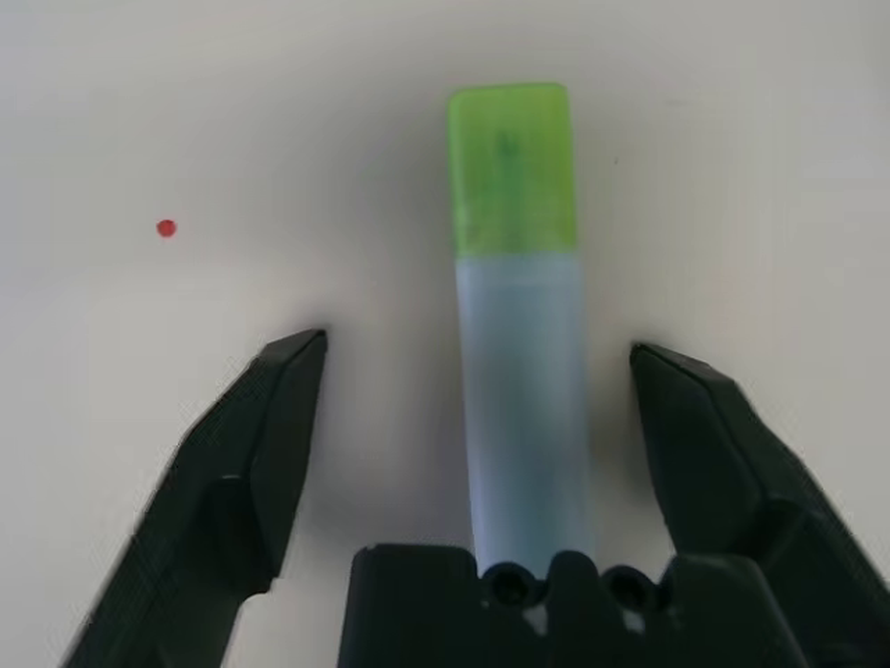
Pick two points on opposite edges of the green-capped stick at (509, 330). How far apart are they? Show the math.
Actual span ≈ 2.4 cm
Edge pixels: (460, 333), (580, 326)
Span in the image = √((580 − 460)² + (333 − 326)²) = 120 px
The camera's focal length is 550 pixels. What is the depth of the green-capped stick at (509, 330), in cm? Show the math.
Depth = focal length × actual span / span in the image = 550 × 2.4 / 120 = 11.0 cm
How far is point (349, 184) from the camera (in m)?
0.122
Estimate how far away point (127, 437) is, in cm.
12.7
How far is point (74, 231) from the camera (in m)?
0.128
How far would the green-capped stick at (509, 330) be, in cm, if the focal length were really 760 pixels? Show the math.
Depth = focal length × actual span / span in the image = 760 × 2.4 / 120 = 15.2 cm
